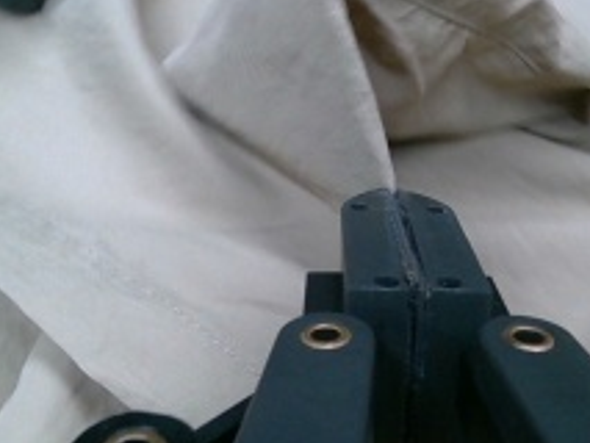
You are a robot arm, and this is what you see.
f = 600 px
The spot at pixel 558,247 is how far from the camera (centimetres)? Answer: 17.2 cm
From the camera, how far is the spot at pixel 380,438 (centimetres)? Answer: 8.2 cm
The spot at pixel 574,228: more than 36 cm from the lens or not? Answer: nope
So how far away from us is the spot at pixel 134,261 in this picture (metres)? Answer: 0.170 m
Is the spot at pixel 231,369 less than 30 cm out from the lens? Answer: yep
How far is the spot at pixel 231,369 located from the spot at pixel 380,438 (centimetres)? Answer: 6.7 cm
